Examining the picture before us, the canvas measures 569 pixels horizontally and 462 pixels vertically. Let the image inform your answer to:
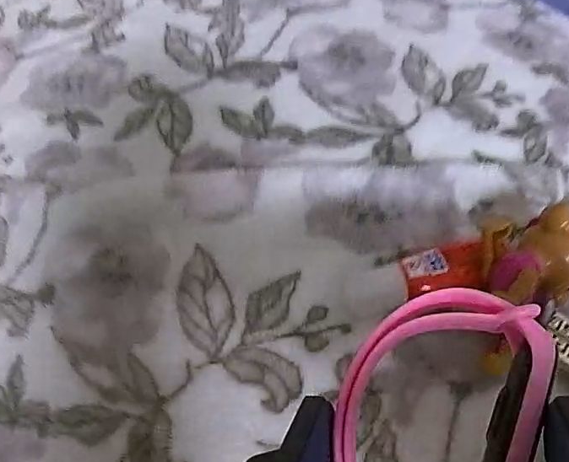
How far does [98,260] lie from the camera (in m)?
0.233

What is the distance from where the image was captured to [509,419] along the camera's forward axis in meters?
0.108

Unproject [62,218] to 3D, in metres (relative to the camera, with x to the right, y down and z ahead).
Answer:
(-0.112, -0.008, 0.242)

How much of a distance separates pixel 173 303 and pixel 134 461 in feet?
0.228

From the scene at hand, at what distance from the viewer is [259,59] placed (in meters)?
0.302

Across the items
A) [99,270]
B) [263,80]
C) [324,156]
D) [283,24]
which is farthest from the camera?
[283,24]

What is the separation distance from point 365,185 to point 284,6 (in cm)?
16.4

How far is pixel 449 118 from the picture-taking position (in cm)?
27.7

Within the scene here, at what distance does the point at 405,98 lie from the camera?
0.286m

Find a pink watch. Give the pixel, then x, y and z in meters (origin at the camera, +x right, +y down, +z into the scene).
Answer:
[448, 412], at (0.065, 0.075, 0.195)

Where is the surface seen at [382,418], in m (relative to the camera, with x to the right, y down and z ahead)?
(0.037, 0.075, 0.196)

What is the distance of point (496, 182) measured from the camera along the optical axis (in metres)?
0.241

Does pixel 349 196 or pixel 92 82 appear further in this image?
pixel 92 82

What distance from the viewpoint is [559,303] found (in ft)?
0.693

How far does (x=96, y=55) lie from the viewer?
1.012 feet

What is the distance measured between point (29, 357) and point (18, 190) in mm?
88

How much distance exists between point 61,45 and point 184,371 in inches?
9.48

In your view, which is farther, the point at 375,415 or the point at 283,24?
the point at 283,24
